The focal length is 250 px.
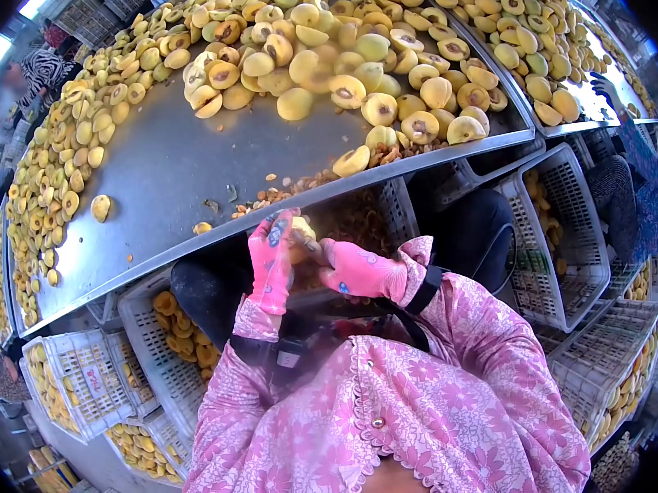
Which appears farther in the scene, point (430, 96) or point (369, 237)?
point (369, 237)

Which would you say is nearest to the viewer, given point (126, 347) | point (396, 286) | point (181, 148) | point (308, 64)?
point (396, 286)

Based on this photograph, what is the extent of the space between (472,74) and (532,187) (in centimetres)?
57.6

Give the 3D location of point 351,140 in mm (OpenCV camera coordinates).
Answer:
(41, -187, 419)

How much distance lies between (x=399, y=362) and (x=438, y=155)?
0.304m

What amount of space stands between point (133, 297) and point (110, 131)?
0.541 metres

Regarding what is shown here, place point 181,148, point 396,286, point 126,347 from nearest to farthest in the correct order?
point 396,286, point 181,148, point 126,347

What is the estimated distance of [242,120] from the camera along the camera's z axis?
45.0cm

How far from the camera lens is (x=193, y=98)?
0.404 m

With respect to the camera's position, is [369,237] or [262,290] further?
[369,237]

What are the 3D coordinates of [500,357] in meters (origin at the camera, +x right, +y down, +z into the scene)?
(0.203, 0.130, 0.226)

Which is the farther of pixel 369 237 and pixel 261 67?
pixel 369 237

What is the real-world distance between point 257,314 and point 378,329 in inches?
7.06

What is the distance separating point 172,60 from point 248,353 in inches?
29.12

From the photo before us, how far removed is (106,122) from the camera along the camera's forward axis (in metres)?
0.470

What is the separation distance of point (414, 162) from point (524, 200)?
45.9 cm

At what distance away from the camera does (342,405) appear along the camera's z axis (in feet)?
0.681

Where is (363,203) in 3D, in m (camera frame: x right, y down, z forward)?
(0.107, -0.132, 0.768)

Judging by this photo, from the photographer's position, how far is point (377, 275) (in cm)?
29.1

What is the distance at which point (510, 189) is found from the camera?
0.600 meters

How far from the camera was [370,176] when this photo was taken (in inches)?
14.15

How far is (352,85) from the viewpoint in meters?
0.368

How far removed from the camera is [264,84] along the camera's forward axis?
0.406 meters
